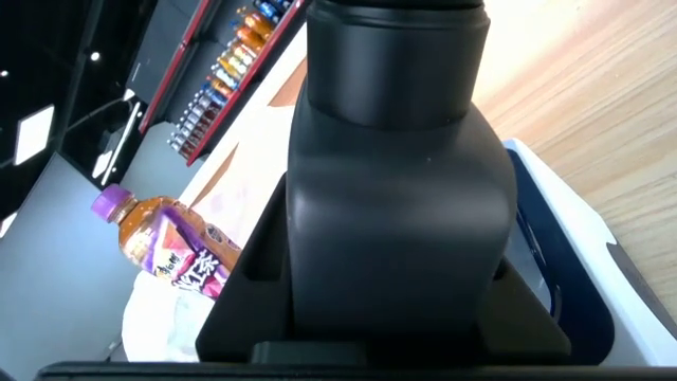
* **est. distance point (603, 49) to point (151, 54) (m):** 2.10
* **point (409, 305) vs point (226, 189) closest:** point (409, 305)
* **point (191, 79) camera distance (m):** 1.90
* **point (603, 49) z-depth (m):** 0.25
